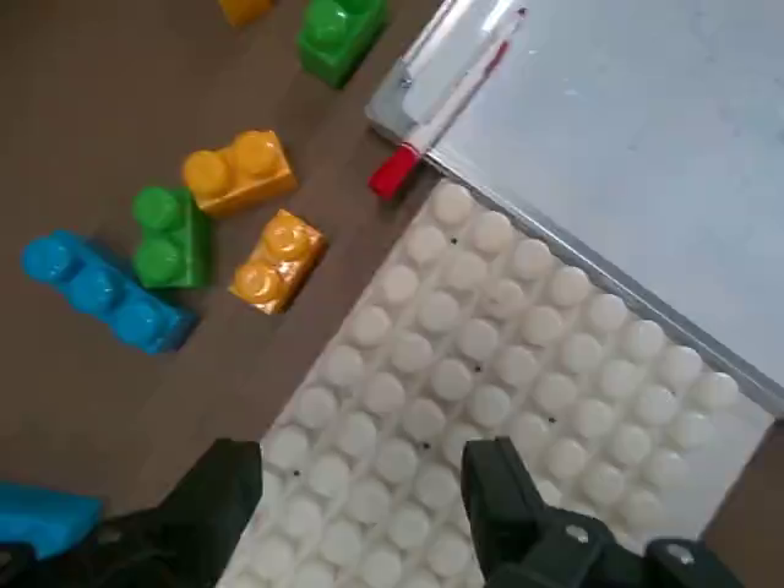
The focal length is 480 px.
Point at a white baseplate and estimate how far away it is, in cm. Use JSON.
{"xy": [474, 337], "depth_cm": 30.8}
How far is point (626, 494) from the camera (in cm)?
31.7
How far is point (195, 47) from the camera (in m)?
0.336
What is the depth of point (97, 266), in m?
0.287
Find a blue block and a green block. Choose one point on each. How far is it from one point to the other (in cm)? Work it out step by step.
Blue block: at (61, 260), depth ≈ 27.8 cm
Green block: at (173, 251), depth ≈ 28.3 cm
Gap in the image plane ≈ 6.4 cm
Depth gap = 28.3 − 27.8 = 0.5 cm
Distance = √(gap in the image plane² + depth gap²) = √(6.4² + 0.5²) = 6.4 cm
